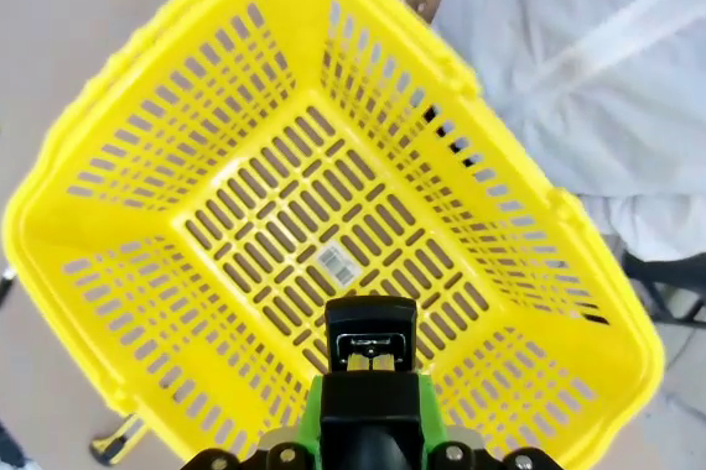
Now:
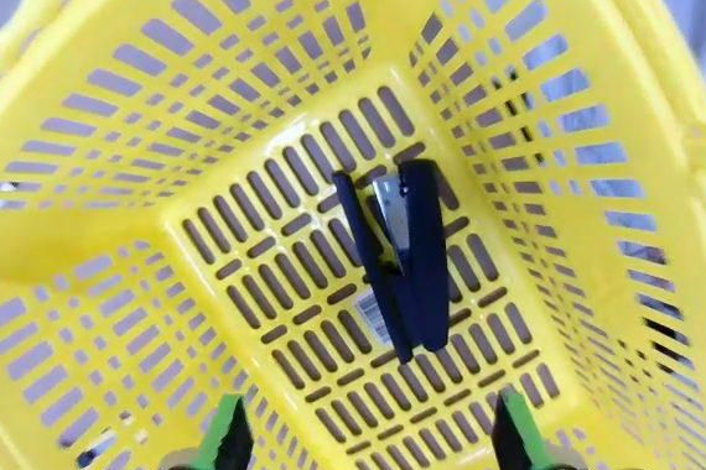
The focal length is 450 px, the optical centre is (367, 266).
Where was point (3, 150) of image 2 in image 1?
[88, 149]
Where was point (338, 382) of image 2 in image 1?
[316, 324]
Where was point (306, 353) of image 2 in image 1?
[288, 304]
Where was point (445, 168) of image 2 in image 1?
[361, 153]
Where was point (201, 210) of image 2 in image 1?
[198, 212]
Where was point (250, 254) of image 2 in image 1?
[237, 237]
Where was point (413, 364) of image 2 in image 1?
hidden
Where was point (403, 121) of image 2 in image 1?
[326, 127]
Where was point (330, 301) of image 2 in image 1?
[298, 260]
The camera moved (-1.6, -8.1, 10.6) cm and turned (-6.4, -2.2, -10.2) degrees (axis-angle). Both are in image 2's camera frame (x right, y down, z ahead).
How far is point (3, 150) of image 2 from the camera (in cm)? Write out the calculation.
In image 1: (88, 149)
Lens distortion: too large to triangulate
Depth by eye ~ 11.1 cm
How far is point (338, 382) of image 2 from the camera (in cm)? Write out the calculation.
In image 1: (316, 324)
Lens distortion: small
Corrected for the turn = (316, 324) rotated by (6.4, 2.2, 10.2) degrees = (329, 265)
Shift in y = 265 - 382 = -117 px
Pixels from centre = 265 - 266 = -1 px
Depth = (focal length * move down - pixels from centre * move ahead) / shift = (450 * (-8.1) - (-1) * 10.6) / (-117) = (-3645 - (-10.6)) / (-117) = -3634.4 / (-117) = 31.1 cm
